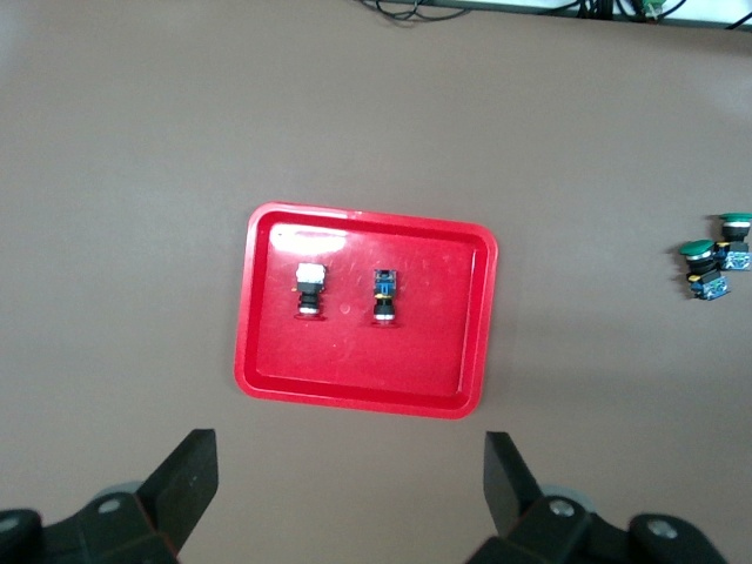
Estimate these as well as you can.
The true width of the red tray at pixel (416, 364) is 0.33 m.
